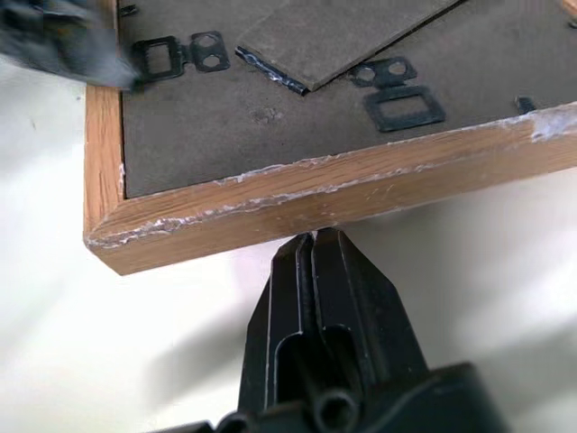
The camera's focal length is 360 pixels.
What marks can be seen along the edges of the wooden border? There are rough, whitish, flaky streaks along the edges of the wood.
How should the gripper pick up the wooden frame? Grip one wooden side firmly, avoiding the metal fasteners.
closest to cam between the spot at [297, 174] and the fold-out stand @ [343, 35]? I'd say the spot at [297, 174].
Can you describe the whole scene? A wooden frame with a dark backing board lies on a white surface, with black metal fasteners and a flap on the board. A black gripper reaches in from the bottom, its tips close to the frame's edge. A blurry dark object shows in the upper left corner.
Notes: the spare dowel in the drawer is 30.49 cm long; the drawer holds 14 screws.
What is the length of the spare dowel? 30.49 cm
